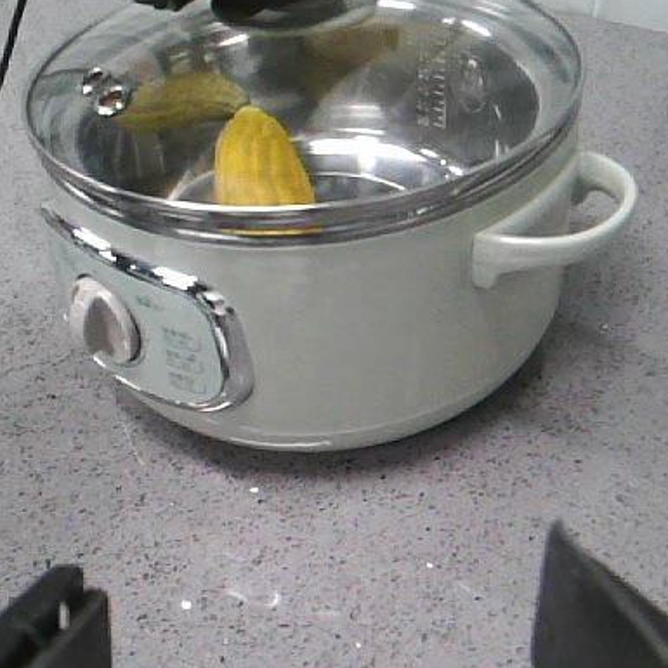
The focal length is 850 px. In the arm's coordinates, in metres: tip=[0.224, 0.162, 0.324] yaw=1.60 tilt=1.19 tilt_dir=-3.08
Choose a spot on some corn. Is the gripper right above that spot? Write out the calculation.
Corn: at (257, 170)
Where the gripper would land: below the picture
Offset right in the picture ≈ -0.032 m
Offset up in the picture ≈ 0.307 m
Picture right, in the arm's axes = (cos(yaw), sin(yaw)) = (cos(1.60), sin(1.60)) = (-0.029, 1.000)
Picture up, in the arm's axes = (-sin(yaw), cos(yaw)) = (-1.000, -0.029)
Move = offset right * picture right + offset up * picture up = -0.032 * (-0.029, 1.000) + 0.307 * (-1.000, -0.029) = (-0.306, -0.041) m
Target = tip + move = (0.224, 0.162) + (-0.306, -0.041) = (-0.082, 0.121) m
Length of the move = sqrt((-0.306)^2 + (-0.041)^2) = 0.309 m
Lined up (within 0.02 m)? 0.309 >= 0.02, so no
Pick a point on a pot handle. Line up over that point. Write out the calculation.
Pot handle: at (500, 254)
Where the gripper would land: below the picture
Offset right in the picture ≈ 0.063 m
Offset up in the picture ≈ 0.199 m
Picture right, in the arm's axes = (cos(yaw), sin(yaw)) = (cos(1.60), sin(1.60)) = (-0.029, 1.000)
Picture up, in the arm's axes = (-sin(yaw), cos(yaw)) = (-1.000, -0.029)
Move = offset right * picture right + offset up * picture up = 0.063 * (-0.029, 1.000) + 0.199 * (-1.000, -0.029) = (-0.201, 0.057) m
Target = tip + move = (0.224, 0.162) + (-0.201, 0.057) = (0.023, 0.219) m
Length of the move = sqrt((-0.201)^2 + 0.057^2) = 0.209 m
Lined up already (within 0.02 m)? 0.209 >= 0.02, so no
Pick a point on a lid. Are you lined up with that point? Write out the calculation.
Lid: at (415, 106)
Where the gripper would land: below the picture
Offset right in the picture ≈ 0.051 m
Offset up in the picture ≈ 0.377 m
Picture right, in the arm's axes = (cos(yaw), sin(yaw)) = (cos(1.60), sin(1.60)) = (-0.029, 1.000)
Picture up, in the arm's axes = (-sin(yaw), cos(yaw)) = (-1.000, -0.029)
Move = offset right * picture right + offset up * picture up = 0.051 * (-0.029, 1.000) + 0.377 * (-1.000, -0.029) = (-0.378, 0.040) m
Target = tip + move = (0.224, 0.162) + (-0.378, 0.040) = (-0.154, 0.202) m
Length of the move = sqrt((-0.378)^2 + 0.040^2) = 0.380 m
Lined up (within 0.02 m)? 0.380 >= 0.02, so no
